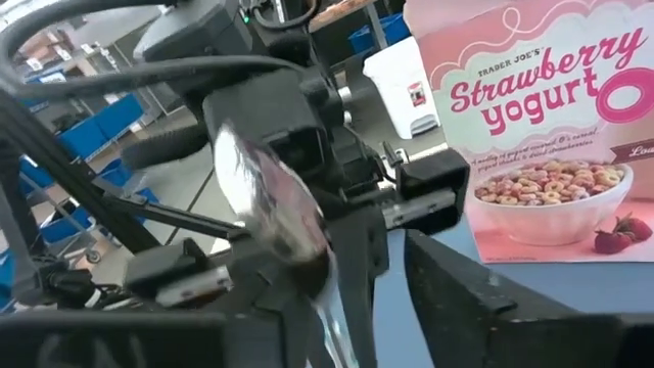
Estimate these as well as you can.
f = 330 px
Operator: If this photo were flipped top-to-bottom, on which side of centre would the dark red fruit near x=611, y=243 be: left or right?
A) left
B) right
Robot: B
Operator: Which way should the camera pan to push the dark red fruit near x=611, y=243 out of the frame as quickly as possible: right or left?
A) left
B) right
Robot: A
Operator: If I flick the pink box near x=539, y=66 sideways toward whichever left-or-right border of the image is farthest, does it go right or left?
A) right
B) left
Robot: B
